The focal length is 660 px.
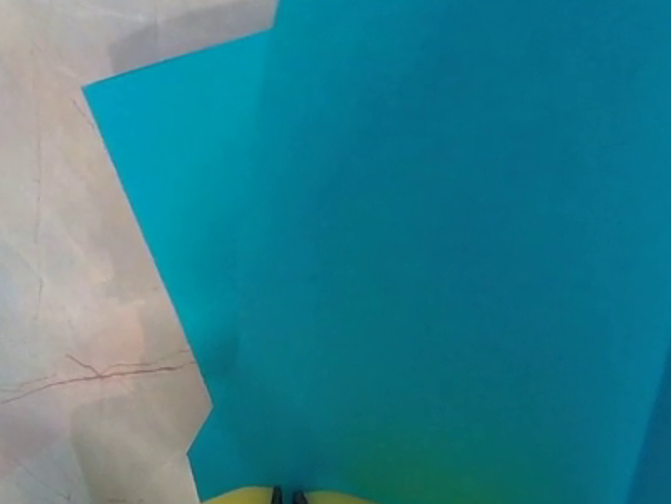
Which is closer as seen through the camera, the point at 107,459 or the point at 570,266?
the point at 570,266

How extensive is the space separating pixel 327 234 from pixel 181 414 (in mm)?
43

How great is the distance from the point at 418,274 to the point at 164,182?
0.107 ft

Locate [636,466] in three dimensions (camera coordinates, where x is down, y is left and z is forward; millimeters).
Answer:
(21, -29, 65)

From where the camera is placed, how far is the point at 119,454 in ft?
0.357

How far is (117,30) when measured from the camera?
7.4cm

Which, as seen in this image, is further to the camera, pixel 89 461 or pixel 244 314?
pixel 89 461

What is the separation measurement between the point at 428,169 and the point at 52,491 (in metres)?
0.108

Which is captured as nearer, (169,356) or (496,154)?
(496,154)

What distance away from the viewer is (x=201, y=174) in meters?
0.075

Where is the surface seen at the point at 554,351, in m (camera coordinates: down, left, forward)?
(0.010, -0.021, 0.064)

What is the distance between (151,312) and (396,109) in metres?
0.048

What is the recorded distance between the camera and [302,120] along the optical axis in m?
0.067

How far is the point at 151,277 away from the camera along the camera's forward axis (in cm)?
8.7

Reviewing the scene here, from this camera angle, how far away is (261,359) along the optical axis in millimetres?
82

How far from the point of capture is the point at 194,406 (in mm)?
94

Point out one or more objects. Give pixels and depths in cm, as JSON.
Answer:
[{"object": "teal paper", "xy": [508, 202], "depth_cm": 6.1}]

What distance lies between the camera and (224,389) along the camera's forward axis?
3.45 inches
